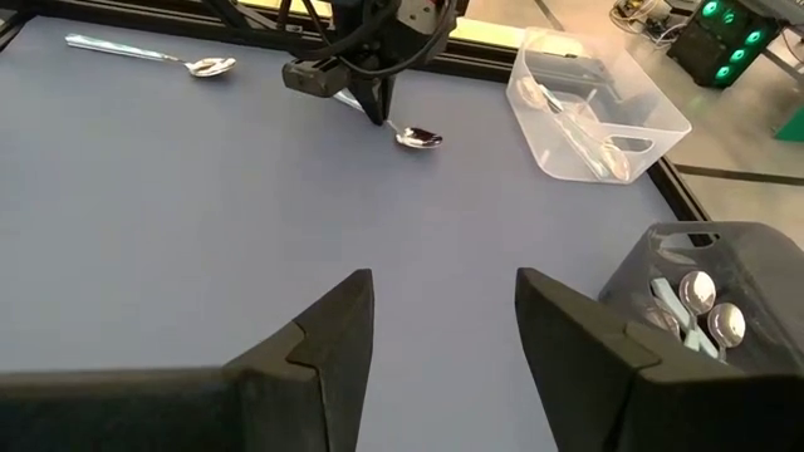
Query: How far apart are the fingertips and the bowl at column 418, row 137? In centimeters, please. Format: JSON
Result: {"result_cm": 35.0}
